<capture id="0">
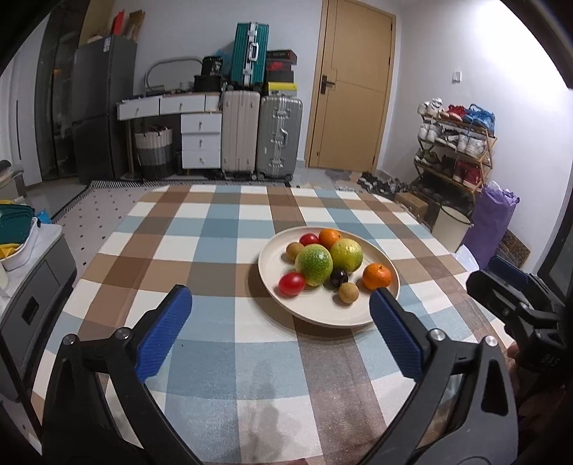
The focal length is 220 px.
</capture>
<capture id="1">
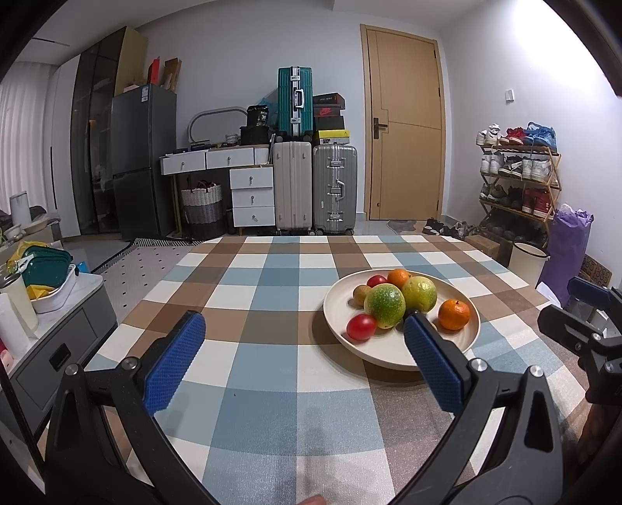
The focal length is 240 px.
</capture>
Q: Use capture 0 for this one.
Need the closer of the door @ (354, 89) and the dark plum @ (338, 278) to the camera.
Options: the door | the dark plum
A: the dark plum
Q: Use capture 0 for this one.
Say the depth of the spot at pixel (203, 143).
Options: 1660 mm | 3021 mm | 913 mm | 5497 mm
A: 1660 mm
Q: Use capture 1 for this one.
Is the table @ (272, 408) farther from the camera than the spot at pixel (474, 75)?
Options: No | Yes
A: No
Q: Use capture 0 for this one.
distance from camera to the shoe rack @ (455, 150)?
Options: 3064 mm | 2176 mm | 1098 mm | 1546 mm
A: 1098 mm
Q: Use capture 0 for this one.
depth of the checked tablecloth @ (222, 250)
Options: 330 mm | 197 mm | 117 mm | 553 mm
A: 330 mm
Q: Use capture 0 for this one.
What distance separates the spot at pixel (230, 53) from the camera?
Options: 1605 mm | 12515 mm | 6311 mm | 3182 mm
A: 1605 mm
